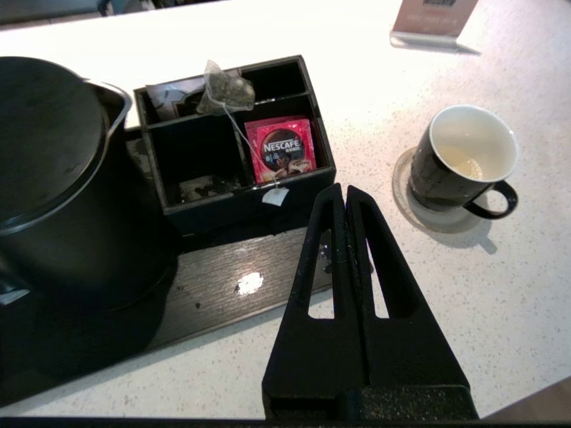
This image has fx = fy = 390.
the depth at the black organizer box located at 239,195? Estimated at 35.1 cm.
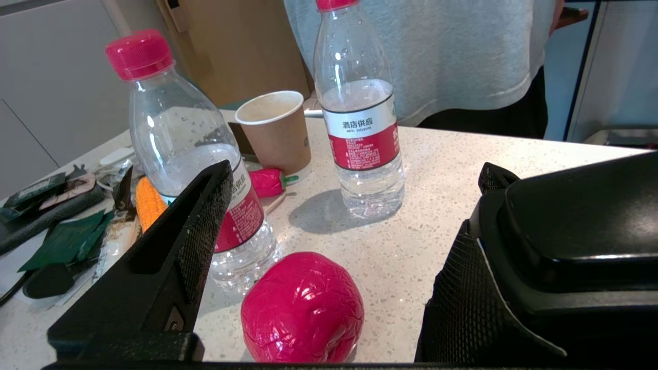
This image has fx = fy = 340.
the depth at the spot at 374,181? Estimated at 30.7 cm.
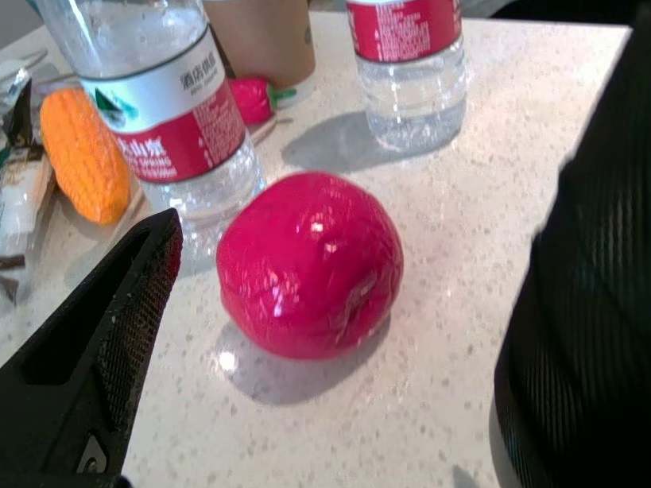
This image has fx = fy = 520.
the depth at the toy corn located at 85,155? Estimated at 33.7 cm.
